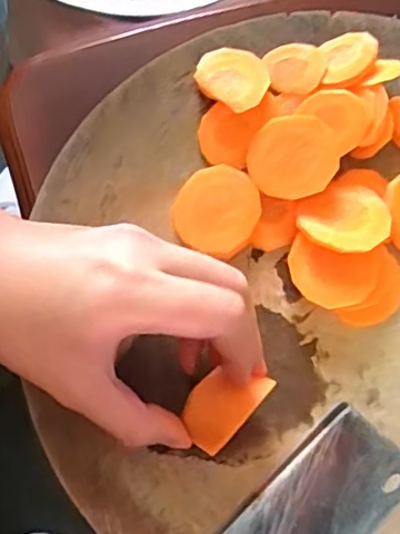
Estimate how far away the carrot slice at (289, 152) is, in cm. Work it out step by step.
Edge pixels: (246, 155), (342, 154)
Real span ≈ 5.2 cm
Apparent span = √((342 - 246)² + (155 - 154)²) = 96 px
Focal length ≈ 630 px
Depth = focal length × real span / apparent span = 630 × 5.2 / 96 = 34.1 cm
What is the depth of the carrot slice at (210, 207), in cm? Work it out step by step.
Edge pixels: (235, 168), (196, 250)
Real span ≈ 4.9 cm
Apparent span = √((235 - 196)² + (250 - 168)²) = 91 px
Depth = focal length × real span / apparent span = 630 × 4.9 / 91 = 33.9 cm
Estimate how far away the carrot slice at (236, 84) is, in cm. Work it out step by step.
Edge pixels: (200, 58), (265, 94)
Real span ≈ 4.2 cm
Apparent span = √((265 - 200)² + (94 - 58)²) = 74 px
Depth = focal length × real span / apparent span = 630 × 4.2 / 74 = 35.8 cm
